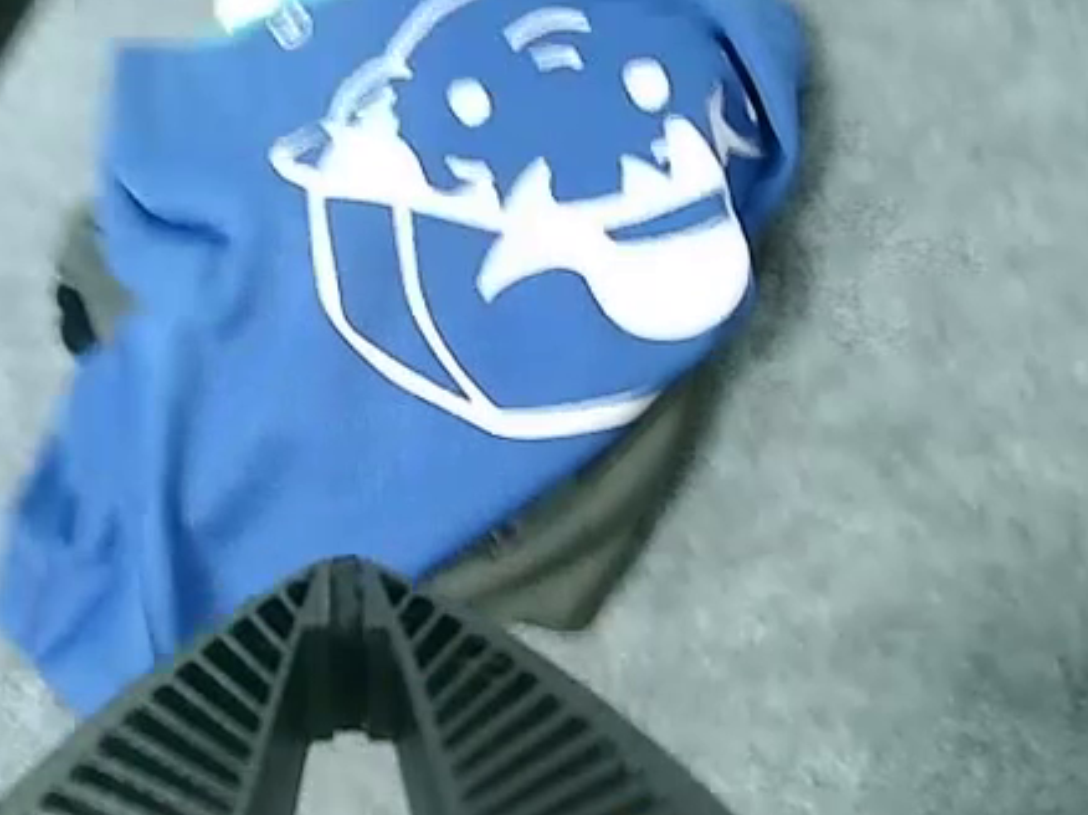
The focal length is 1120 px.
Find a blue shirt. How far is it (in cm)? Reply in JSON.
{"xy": [428, 219], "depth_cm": 26.3}
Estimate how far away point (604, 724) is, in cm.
9.9
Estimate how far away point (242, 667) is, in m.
0.110
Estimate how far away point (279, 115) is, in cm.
30.0
